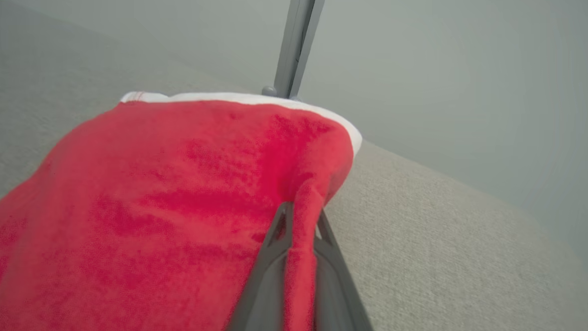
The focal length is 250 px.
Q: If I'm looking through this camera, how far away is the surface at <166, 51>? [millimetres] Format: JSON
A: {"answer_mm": 654}
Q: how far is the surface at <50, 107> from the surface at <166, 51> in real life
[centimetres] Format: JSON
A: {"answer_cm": 56.4}
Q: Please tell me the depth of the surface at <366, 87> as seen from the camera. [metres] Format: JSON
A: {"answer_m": 0.547}
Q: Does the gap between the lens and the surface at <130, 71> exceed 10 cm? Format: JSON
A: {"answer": true}
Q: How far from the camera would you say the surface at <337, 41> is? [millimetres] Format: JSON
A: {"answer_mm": 520}
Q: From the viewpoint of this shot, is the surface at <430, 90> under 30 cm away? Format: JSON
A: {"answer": false}
